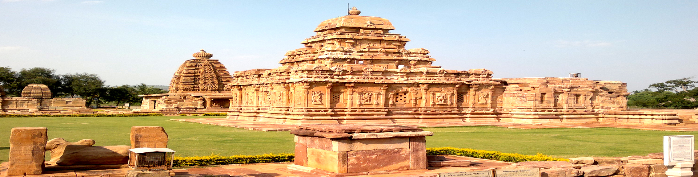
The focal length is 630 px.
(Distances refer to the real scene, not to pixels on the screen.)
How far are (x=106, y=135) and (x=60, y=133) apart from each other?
1.91 m

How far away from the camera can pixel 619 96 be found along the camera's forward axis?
30.8 meters

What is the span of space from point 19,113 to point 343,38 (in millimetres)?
20510

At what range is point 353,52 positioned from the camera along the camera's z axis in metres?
29.5

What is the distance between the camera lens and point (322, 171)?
1040cm

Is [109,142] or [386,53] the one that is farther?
[386,53]

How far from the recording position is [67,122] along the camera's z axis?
1075 inches

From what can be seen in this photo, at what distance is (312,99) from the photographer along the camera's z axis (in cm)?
2623

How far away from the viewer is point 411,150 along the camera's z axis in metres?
10.7

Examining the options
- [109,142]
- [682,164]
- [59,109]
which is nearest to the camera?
[682,164]

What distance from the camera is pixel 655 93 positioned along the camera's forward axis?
67.5m

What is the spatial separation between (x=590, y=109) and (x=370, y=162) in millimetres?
22990

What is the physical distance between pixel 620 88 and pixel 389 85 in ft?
40.9

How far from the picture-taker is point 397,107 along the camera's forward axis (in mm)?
28297

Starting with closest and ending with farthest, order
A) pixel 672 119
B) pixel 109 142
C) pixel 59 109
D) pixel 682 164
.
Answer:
pixel 682 164 < pixel 109 142 < pixel 672 119 < pixel 59 109

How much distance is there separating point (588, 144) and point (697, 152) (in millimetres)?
4924

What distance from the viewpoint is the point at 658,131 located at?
72.2 feet

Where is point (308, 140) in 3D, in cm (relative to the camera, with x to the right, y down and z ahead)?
(-70, 90, 1098)

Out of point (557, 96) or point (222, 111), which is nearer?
point (557, 96)

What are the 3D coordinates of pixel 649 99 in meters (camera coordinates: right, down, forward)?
(29.79, 1.10, 62.34)

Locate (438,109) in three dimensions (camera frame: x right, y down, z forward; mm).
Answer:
(4148, 968, 29109)

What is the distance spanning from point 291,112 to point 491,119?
9972 mm
